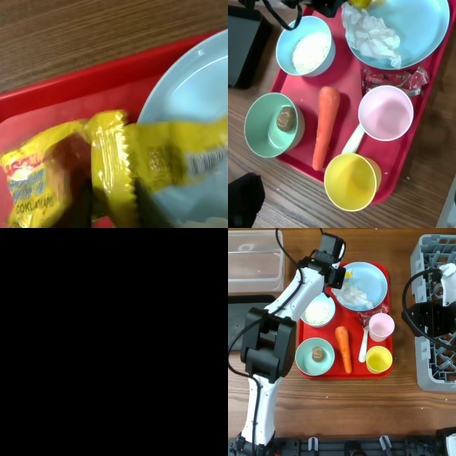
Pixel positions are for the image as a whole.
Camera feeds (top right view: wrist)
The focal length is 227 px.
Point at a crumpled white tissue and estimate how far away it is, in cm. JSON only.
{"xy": [373, 29], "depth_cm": 39.5}
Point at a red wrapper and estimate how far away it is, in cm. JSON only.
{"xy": [394, 80], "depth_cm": 38.0}
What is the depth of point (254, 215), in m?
0.09
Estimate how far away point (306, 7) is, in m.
0.48
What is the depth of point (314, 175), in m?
0.41
